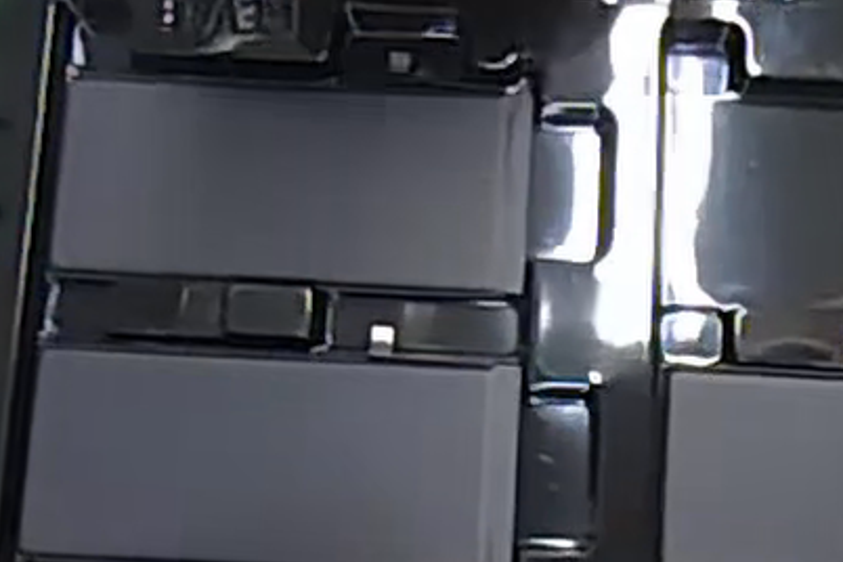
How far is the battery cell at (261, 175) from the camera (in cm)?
30.3
